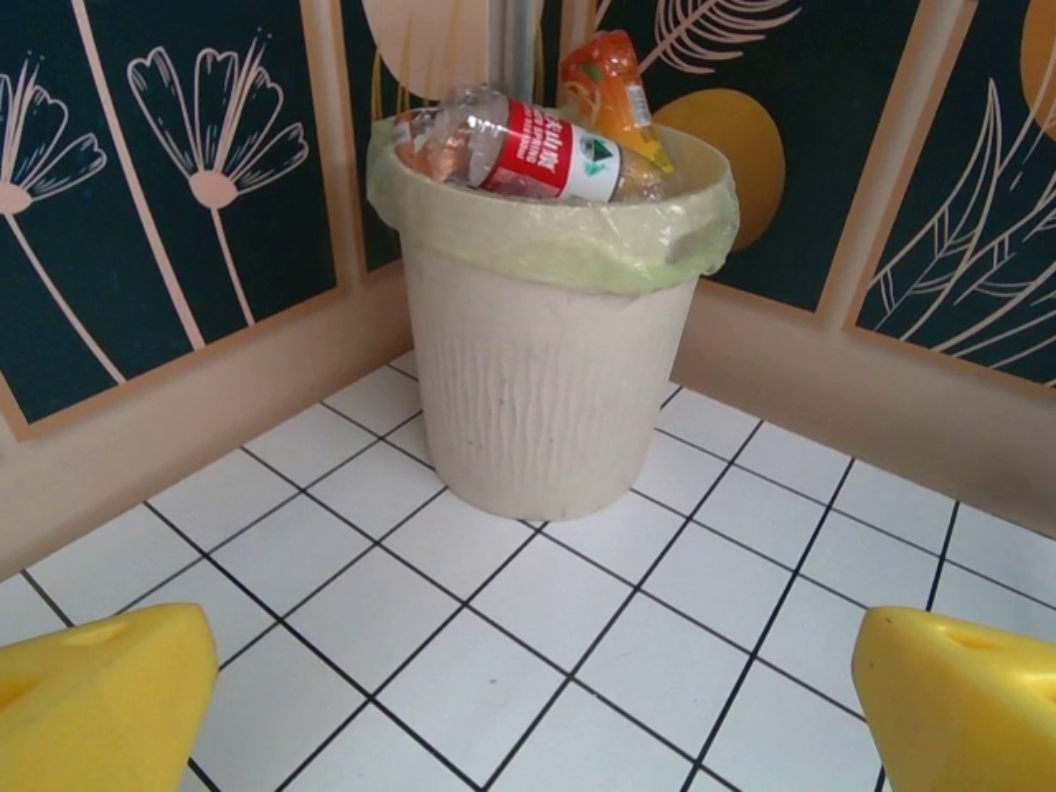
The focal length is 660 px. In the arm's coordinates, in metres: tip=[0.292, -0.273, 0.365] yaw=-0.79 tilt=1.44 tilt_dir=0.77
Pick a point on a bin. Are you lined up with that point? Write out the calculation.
Bin: at (551, 306)
Spot straight below the gripper: below the image
Offset right in the image: about 0.018 m
Offset up in the image: about 0.323 m
Image right, in the arm's axes = (cos(yaw), sin(yaw)) = (cos(-0.79), sin(-0.79)) = (0.704, -0.710)
Image up, in the arm's axes = (-sin(yaw), cos(yaw)) = (0.710, 0.704)
Move = offset right * image right + offset up * image up = 0.018 * (0.704, -0.710) + 0.323 * (0.710, 0.704) = (0.242, 0.215) m
Target = tip + move = (0.292, -0.273) + (0.242, 0.215) = (0.534, -0.058) m
Length of the move = sqrt(0.242^2 + 0.215^2) = 0.324 m
Lined up (within 0.02 m)? 0.324 >= 0.02, so no
